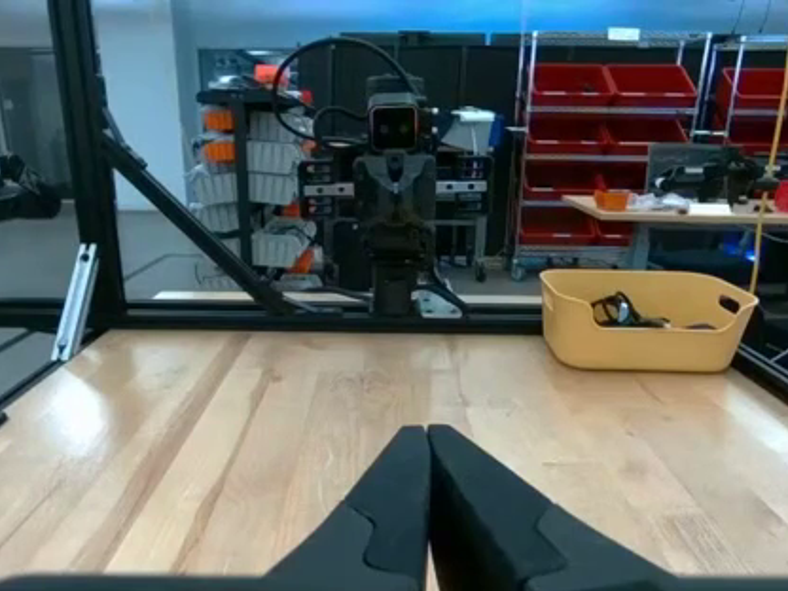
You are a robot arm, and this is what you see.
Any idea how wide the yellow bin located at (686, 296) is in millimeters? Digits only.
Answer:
195
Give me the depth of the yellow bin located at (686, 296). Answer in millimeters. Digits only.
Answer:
698
